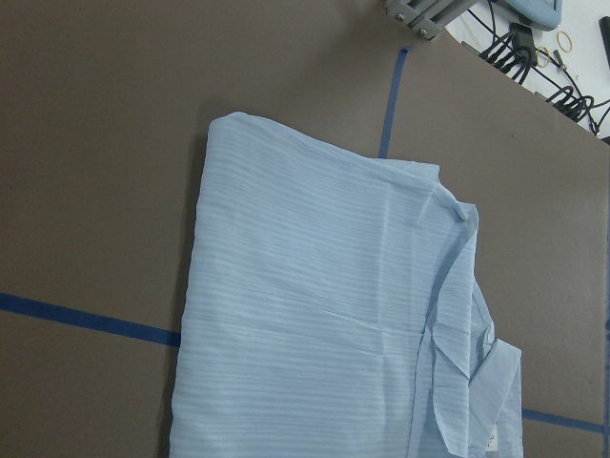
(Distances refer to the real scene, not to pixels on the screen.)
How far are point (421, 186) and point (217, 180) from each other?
0.216 metres

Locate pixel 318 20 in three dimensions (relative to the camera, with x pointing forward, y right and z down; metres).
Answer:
(0.435, 0.013, -0.207)

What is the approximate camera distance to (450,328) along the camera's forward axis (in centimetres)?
44.5

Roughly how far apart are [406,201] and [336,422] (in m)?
0.217

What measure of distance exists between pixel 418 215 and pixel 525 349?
0.670ft

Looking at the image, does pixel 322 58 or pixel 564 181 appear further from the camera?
pixel 564 181

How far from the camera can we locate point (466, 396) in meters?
0.434

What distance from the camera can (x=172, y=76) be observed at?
353mm

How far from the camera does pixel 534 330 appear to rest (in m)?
0.510

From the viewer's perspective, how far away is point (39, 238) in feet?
0.951

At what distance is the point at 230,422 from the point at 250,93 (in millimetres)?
267

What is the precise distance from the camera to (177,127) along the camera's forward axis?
0.348 metres

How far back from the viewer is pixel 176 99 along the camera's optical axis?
0.352 metres

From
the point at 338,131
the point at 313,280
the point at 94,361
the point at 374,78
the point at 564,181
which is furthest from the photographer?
the point at 564,181

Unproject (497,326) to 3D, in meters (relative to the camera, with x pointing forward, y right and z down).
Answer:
(0.482, 0.208, 0.103)

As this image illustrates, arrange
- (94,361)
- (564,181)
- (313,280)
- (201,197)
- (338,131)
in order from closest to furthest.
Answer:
1. (94,361)
2. (201,197)
3. (313,280)
4. (338,131)
5. (564,181)

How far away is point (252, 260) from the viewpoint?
35.7 centimetres

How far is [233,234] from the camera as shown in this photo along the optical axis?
35.3cm

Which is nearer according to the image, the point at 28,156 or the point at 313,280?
the point at 28,156

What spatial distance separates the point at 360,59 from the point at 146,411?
1.221 feet

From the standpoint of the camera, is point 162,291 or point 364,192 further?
point 364,192

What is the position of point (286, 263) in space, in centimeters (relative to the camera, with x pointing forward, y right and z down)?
(36.8, -1.6, 2.7)

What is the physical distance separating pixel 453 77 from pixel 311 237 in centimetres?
28.0
